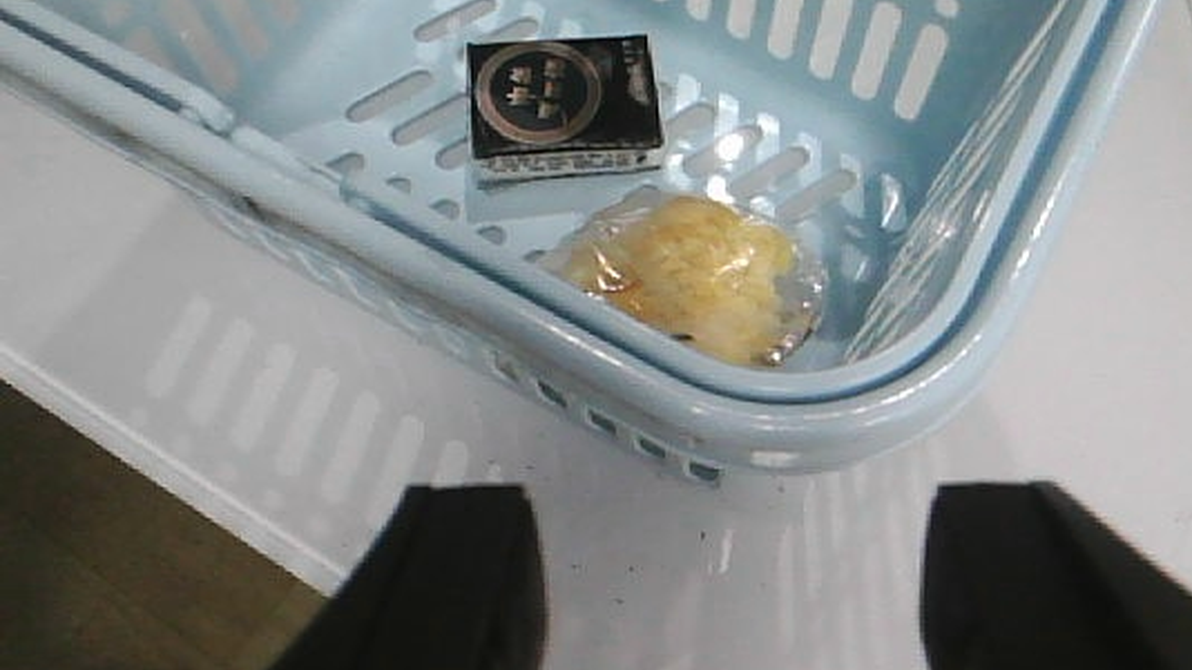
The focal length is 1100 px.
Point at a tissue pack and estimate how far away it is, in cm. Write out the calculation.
Location: (563, 101)
Endpoints: (470, 113), (659, 103)
Span in pixels = √((659 - 470)² + (113 - 103)²) = 189 px
True span ≈ 7.4 cm
Distance = focal length · true span / span in pixels = 1100 · 7.4 / 189 = 43.1 cm
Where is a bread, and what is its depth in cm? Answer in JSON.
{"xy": [688, 275], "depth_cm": 36.9}
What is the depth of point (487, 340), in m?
0.240
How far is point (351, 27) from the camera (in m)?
0.469
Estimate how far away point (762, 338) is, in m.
0.376
